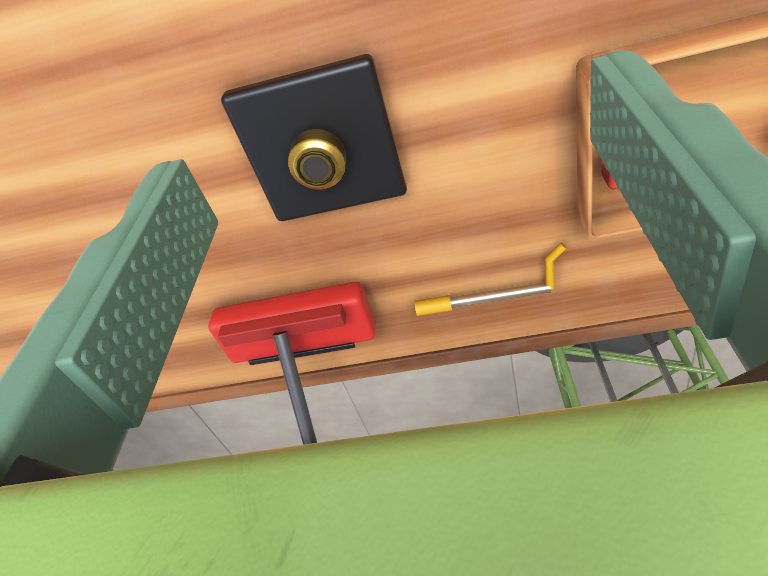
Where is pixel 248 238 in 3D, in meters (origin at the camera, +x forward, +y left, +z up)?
(0.553, 0.140, 0.051)

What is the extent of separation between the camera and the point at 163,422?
210.0cm

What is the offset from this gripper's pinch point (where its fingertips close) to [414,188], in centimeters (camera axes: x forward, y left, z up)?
(37.0, -2.9, 5.9)

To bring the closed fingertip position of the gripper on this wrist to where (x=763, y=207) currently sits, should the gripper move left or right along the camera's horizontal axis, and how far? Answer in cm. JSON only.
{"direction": "right", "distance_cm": 5.4}

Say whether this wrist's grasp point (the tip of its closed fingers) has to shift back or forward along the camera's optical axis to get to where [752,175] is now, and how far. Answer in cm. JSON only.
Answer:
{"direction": "back", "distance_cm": 6.0}

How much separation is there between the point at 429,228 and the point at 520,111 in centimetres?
14.3

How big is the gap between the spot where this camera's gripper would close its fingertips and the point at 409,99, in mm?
335

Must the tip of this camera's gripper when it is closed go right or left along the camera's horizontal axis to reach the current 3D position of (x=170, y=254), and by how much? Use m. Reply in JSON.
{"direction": "left", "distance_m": 0.051}

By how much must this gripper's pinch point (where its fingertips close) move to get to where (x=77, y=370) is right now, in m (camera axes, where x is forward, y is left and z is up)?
(-0.047, 0.054, -0.051)

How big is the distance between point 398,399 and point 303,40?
66.59 inches

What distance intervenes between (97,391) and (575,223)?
20.14 inches

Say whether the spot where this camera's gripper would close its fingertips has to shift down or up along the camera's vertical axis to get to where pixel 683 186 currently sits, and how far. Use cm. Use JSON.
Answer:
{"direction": "down", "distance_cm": 2.0}

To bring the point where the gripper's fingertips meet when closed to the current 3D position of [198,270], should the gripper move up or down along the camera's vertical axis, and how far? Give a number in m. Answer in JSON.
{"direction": "down", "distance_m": 0.032}

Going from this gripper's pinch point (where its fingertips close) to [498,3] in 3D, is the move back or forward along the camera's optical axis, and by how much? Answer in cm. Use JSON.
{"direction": "forward", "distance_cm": 26.1}

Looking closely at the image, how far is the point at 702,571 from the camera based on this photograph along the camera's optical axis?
0.120 ft

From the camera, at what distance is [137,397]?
108 millimetres

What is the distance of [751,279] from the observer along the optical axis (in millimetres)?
77

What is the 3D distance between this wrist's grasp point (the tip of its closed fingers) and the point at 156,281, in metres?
0.065

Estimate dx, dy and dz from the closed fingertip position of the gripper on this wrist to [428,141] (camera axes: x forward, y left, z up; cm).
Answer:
(33.7, -4.0, 9.4)

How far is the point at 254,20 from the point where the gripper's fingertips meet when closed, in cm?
33.2
